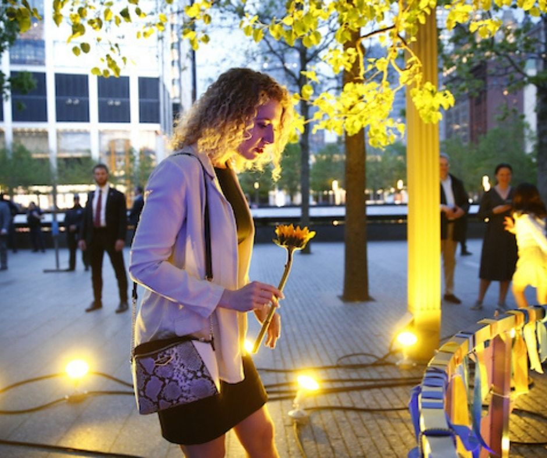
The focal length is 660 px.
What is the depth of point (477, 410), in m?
2.57
